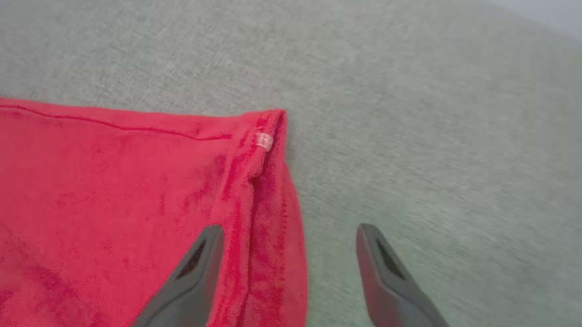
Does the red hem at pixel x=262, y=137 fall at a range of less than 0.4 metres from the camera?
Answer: yes
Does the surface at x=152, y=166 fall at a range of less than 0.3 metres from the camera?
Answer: yes
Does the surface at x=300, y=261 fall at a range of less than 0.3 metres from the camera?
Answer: yes
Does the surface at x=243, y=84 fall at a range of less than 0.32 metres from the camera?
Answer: yes
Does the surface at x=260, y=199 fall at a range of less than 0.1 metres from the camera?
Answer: no
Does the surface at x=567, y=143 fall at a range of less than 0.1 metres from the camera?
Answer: no
